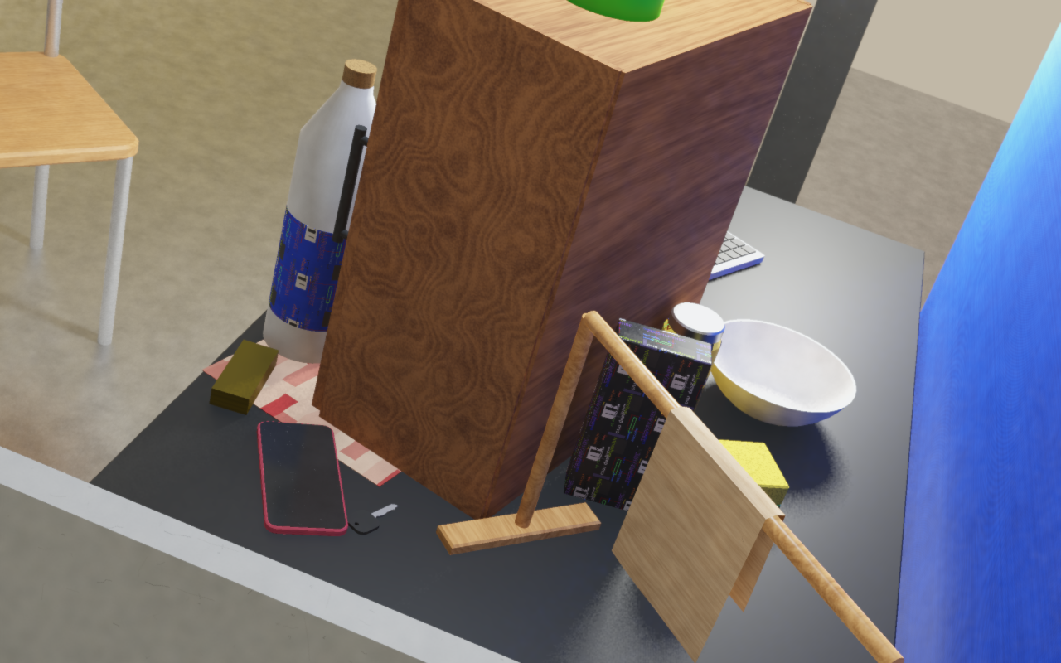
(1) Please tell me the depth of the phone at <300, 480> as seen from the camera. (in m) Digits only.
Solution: 1.22
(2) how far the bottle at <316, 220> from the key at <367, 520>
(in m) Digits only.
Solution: 0.30
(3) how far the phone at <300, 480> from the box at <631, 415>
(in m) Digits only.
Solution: 0.31
